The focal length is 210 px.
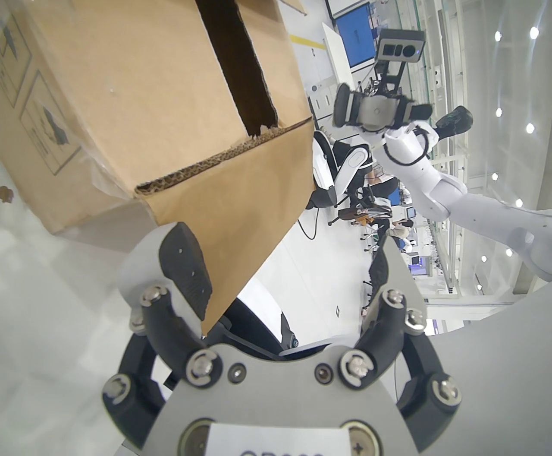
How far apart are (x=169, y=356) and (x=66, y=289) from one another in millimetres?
188

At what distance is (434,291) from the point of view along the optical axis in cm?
570.0

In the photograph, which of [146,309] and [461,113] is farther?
[461,113]

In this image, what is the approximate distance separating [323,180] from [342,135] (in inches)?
50.76

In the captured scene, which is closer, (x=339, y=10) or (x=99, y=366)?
(x=99, y=366)

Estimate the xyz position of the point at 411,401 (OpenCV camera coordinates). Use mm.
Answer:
(45, 60, 66)

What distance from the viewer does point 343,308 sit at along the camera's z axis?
3.043 m

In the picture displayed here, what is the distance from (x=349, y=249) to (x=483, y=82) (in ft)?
19.328

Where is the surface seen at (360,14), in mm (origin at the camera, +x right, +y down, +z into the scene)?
(2156, -5860, 5190)

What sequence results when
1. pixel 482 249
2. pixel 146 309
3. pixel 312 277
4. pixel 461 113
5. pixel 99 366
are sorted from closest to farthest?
pixel 146 309
pixel 99 366
pixel 461 113
pixel 312 277
pixel 482 249

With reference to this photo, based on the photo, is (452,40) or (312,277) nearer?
(312,277)

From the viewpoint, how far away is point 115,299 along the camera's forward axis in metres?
0.203

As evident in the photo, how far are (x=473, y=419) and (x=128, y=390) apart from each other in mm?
432

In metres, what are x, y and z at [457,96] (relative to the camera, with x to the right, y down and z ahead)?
(4.733, -3.536, 5.130)

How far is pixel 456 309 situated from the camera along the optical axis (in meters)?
5.348

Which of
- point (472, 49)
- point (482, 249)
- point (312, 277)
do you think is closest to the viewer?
point (312, 277)

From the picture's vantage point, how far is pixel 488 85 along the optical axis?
185.35 inches

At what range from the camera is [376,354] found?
0.212 feet

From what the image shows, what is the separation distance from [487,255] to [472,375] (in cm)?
775.6

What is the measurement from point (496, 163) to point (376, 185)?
5.648 meters

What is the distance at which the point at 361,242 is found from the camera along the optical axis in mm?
4614

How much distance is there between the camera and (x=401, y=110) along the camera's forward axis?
0.973 feet

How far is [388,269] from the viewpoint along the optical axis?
9.4 centimetres
